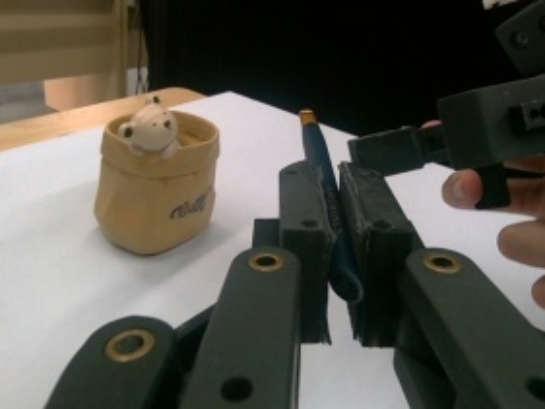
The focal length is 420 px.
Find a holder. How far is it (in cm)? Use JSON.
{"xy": [154, 187], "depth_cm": 26.2}
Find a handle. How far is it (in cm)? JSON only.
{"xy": [319, 156], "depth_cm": 13.1}
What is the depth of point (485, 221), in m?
0.41
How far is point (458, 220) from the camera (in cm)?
40.1
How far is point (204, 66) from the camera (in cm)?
136.3
